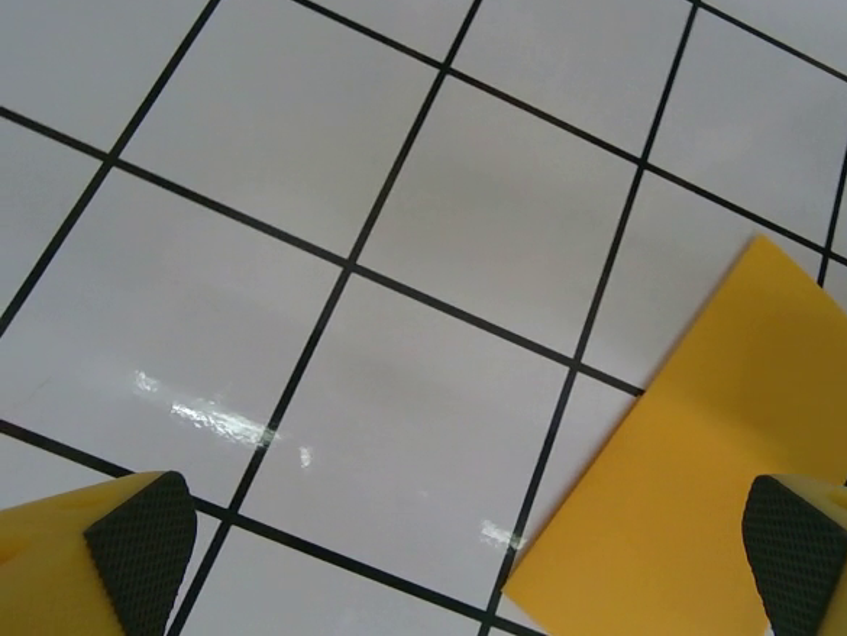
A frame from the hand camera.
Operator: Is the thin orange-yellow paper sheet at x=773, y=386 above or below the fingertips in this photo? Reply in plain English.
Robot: The thin orange-yellow paper sheet at x=773, y=386 appears above the fingertips in the photo.
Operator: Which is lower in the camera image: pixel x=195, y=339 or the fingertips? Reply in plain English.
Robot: In the camera image, the fingertips appear lower than pixel x=195, y=339.
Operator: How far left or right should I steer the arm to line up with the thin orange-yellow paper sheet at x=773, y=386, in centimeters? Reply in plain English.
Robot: Maybe 13.5 cm right.
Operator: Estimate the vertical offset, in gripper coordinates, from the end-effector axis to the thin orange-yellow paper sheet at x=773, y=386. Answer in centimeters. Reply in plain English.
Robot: It's 7.6 cm down in the gripper's frame.
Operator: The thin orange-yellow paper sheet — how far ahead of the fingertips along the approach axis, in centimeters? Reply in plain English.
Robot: About 13.7 cm.
